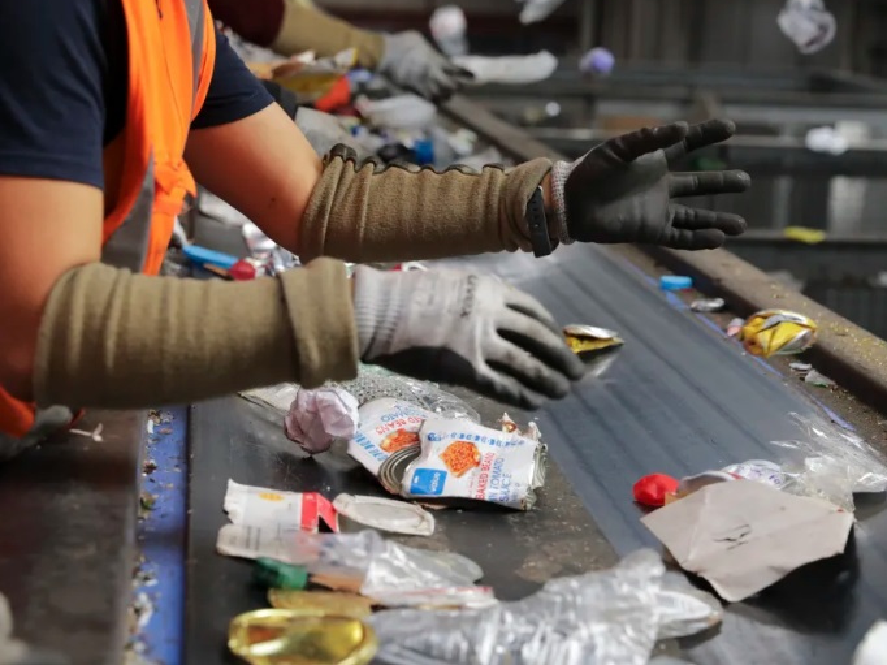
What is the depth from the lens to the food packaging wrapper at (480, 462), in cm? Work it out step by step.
Edges: (404, 470), (542, 484)
Actual size parallel to the image plane ≈ 16.8 cm
Apparent size = sqrt((542 - 404)^2 + (484 - 470)^2) = 139 px
Focal length ≈ 1290 px
Distance from the camera = focal length * actual size / apparent size = 1290 * 16.8 / 139 = 155.9 cm
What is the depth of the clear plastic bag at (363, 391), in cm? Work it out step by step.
Edges: (240, 393), (469, 403)
Actual size parallel to the image plane ≈ 33.6 cm
Apparent size = sqrt((469 - 240)^2 + (403 - 393)^2) = 229 px
Distance from the camera = focal length * actual size / apparent size = 1290 * 33.6 / 229 = 189.3 cm
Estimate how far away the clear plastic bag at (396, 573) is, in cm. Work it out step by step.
Edges: (275, 540), (495, 599)
Actual size parallel to the image plane ≈ 23.4 cm
Apparent size = sqrt((495 - 275)^2 + (599 - 540)^2) = 228 px
Distance from the camera = focal length * actual size / apparent size = 1290 * 23.4 / 228 = 132.4 cm
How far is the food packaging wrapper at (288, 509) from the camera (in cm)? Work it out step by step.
Edges: (224, 501), (337, 517)
Actual size parallel to the image plane ≈ 12.7 cm
Apparent size = sqrt((337 - 224)^2 + (517 - 501)^2) = 114 px
Distance from the camera = focal length * actual size / apparent size = 1290 * 12.7 / 114 = 143.7 cm
